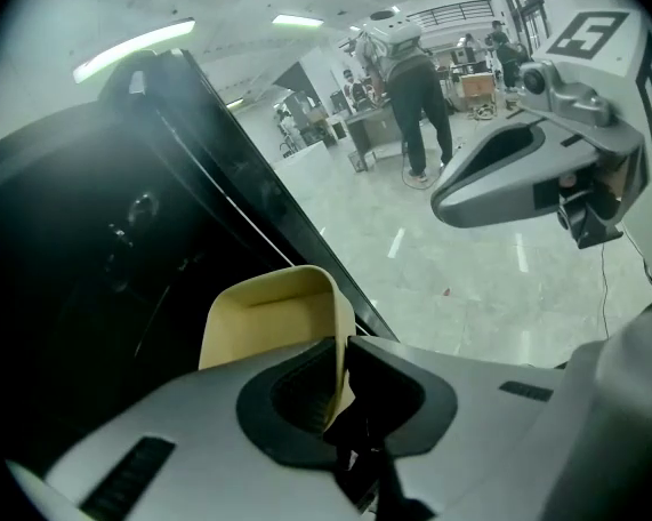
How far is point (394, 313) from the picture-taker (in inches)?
34.17

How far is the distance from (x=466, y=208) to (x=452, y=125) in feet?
11.51

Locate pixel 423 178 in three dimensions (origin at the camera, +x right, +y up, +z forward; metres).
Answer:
(0.924, 0.786, 1.414)

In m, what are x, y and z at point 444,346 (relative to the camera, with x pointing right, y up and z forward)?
(0.532, -0.399, 0.639)

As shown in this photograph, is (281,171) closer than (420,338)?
No

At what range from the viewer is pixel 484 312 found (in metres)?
0.61

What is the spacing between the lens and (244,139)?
14.4cm

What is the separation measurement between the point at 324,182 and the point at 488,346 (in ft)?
8.87

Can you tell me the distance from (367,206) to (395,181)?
46.8cm

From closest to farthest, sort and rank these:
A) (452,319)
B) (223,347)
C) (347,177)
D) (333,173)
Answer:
(223,347) → (452,319) → (347,177) → (333,173)

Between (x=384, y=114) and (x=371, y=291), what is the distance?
196.1cm

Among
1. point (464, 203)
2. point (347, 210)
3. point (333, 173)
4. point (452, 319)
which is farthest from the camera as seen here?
point (333, 173)

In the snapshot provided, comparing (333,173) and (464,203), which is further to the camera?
(333,173)

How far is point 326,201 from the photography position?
6.949ft

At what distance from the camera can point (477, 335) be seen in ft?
1.90

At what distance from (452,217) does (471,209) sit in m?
0.01

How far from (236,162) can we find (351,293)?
25.0cm

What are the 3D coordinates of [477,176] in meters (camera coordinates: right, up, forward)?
(0.084, 0.047, 0.070)

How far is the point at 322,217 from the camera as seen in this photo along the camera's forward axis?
1891 millimetres

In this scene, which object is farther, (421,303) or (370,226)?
(370,226)

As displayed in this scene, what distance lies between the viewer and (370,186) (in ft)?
6.00

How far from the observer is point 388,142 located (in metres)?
1.86

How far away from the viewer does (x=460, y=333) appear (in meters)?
0.63
